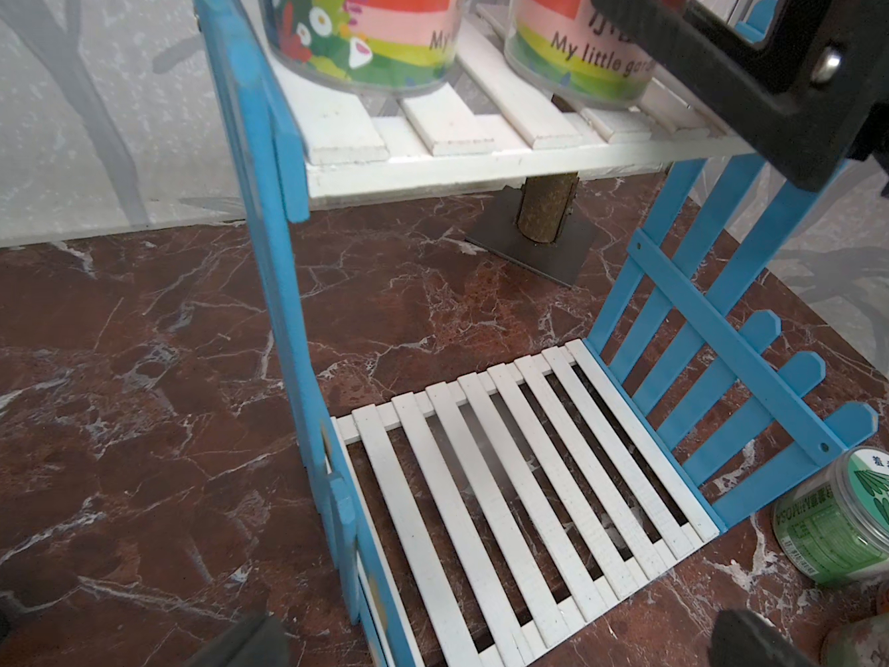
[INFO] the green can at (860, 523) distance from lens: 13.1 inches
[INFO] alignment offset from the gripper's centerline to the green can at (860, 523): right 10.7 inches, down 5.9 inches
